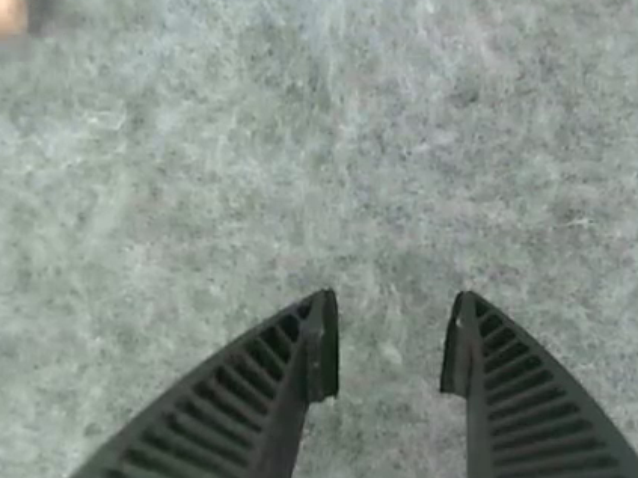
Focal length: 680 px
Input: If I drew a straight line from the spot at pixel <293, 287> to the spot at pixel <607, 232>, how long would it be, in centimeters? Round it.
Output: 7 centimeters
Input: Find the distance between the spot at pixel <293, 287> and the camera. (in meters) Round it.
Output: 0.14 meters
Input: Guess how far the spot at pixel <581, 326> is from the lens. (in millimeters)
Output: 148 millimeters
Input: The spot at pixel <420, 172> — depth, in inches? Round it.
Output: 6 inches
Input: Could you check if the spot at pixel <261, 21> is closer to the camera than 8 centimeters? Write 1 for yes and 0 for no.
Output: 0
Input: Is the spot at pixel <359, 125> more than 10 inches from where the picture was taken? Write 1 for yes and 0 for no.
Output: 0
